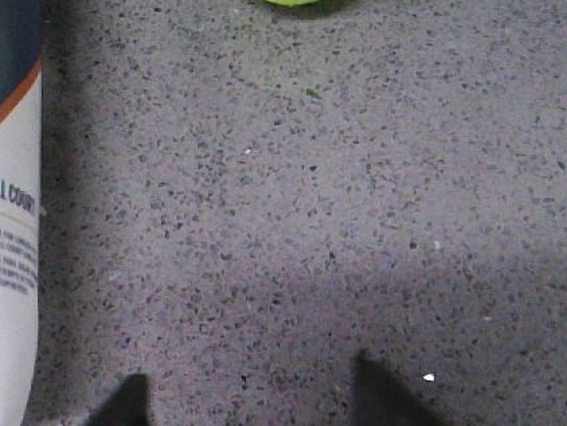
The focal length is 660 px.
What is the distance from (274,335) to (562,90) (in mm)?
151

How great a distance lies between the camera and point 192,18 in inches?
10.95

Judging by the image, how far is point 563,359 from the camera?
0.230 m

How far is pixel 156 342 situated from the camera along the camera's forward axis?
0.743ft

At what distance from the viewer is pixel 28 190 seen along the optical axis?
0.201 metres

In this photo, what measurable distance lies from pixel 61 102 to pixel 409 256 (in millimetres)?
149

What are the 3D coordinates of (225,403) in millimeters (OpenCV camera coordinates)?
(-20, 64, 219)

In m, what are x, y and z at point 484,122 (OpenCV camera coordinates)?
(0.078, -0.035, 0.263)

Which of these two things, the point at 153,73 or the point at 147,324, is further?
the point at 153,73

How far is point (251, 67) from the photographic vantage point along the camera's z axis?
0.270m

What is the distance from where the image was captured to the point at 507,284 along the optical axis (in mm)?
239

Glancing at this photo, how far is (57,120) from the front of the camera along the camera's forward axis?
259mm

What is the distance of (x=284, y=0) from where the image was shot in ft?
0.843

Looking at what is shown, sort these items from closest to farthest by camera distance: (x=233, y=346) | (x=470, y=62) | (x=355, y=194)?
(x=233, y=346)
(x=355, y=194)
(x=470, y=62)

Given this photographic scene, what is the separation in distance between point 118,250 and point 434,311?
0.115 metres

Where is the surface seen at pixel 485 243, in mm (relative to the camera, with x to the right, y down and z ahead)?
(73, 11, 244)

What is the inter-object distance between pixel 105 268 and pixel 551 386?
0.525 ft

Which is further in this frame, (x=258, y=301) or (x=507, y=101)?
(x=507, y=101)

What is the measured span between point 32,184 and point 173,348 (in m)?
0.072

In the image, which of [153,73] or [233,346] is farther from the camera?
[153,73]

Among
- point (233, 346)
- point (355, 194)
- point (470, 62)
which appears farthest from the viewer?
point (470, 62)

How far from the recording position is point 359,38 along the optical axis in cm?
27.6

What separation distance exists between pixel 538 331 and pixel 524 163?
0.212 ft
